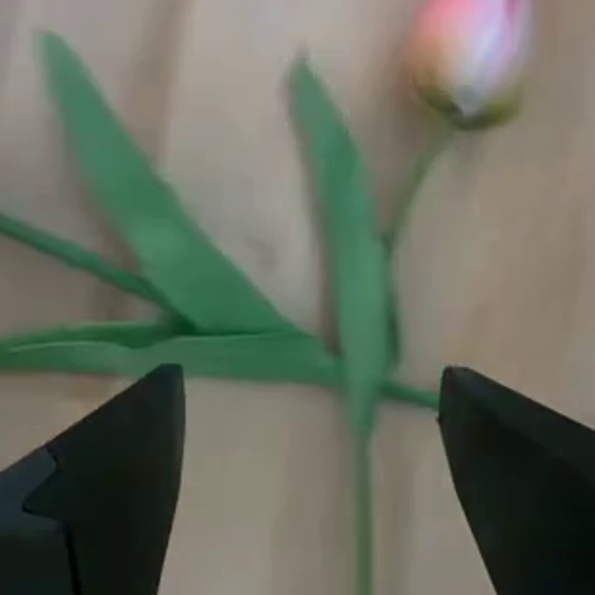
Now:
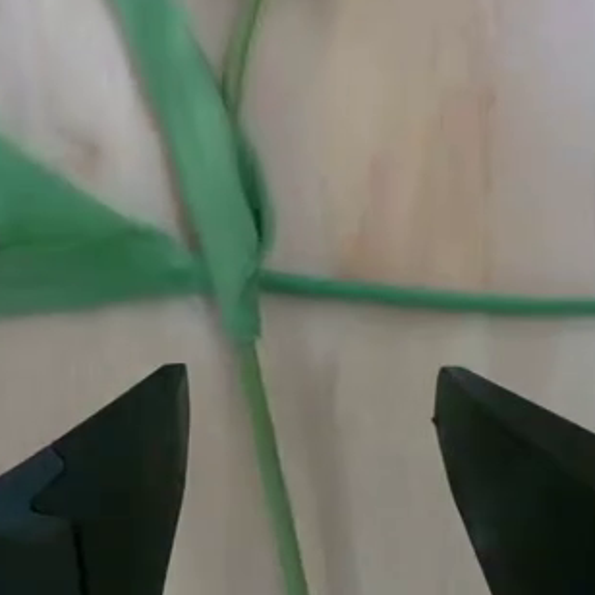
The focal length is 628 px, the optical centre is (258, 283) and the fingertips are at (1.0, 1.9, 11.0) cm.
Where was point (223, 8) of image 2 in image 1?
[389, 168]
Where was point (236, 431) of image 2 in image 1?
[342, 503]
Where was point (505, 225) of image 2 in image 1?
[574, 371]
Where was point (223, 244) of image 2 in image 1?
[359, 356]
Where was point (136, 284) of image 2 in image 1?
[290, 375]
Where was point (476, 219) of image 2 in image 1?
[552, 364]
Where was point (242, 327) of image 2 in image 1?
[360, 419]
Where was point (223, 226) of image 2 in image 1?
[362, 344]
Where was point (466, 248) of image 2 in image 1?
[539, 385]
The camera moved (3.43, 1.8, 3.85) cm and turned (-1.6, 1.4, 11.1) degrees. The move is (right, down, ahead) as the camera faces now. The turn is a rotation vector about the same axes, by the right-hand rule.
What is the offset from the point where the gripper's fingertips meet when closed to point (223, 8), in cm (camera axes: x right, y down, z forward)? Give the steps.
In image 1: (389, 168)
Lens distortion: small
Without the rotation = (389, 168) rotated by (1.6, -1.4, -11.1) degrees = (348, 129)
Disparity in x = 348 - 223 = 125 px
Pixels from centre = 348 - 258 = 90 px
Depth = (focal length * move right - pixels from centre * move ahead) / disparity = (628 * 3.43 - 90 * 3.85) / 125 = (2154.04 - 346.5) / 125 = 1807.54 / 125 = 14.5 cm
Right of the camera = (x - centre x) * depth / focal length = (223 - 258) * 14.5 / 628 = -0.8 cm
Down from the camera = (y - centre y) * depth / focal length = (8 - 283) * 14.5 / 628 = -6.3 cm
Offset = (right, down, depth) - fingertips = (-0.8, -6.3, 14.5) - (1.0, 1.9, 11.0) = (-1.8, -8.2, 3.5) cm
Is that point where the fingertips would close? no
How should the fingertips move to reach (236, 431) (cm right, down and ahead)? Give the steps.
In image 1: (342, 503)
Lens distortion: small
Without the rotation = (342, 503) rotated by (1.6, -1.4, -11.1) degrees = (364, 464)
Disparity in x = 364 - 236 = 128 px
Pixels from centre = 364 - 258 = 106 px
Depth = (focal length * move right - pixels from centre * move ahead) / disparity = (628 * 3.43 - 106 * 3.85) / 128 = (2154.04 - 408.1) / 128 = 1745.94 / 128 = 13.6 cm
Right of the camera = (x - centre x) * depth / focal length = (236 - 258) * 13.6 / 628 = -0.5 cm
Down from the camera = (y - centre y) * depth / focal length = (431 - 283) * 13.6 / 628 = 3.2 cm
Offset = (right, down, depth) - fingertips = (-0.5, 3.2, 13.6) - (1.0, 1.9, 11.0) = (-1.5, 1.3, 2.6) cm
Is that point where the fingertips would close? no
